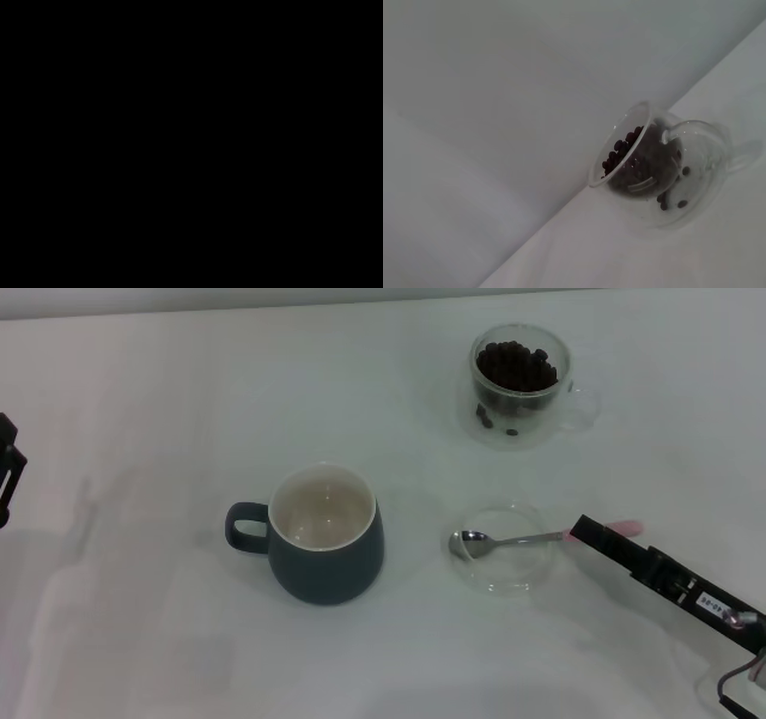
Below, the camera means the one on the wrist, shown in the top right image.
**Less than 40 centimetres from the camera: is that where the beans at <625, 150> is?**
yes

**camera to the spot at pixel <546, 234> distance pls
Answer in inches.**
roughly 24.8 inches

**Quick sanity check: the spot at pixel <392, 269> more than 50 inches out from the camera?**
no

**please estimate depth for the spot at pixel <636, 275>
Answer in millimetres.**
roughly 325 millimetres

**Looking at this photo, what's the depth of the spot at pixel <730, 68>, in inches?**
roughly 15.5 inches

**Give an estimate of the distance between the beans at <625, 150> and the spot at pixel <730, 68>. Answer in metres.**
roughly 0.168 metres

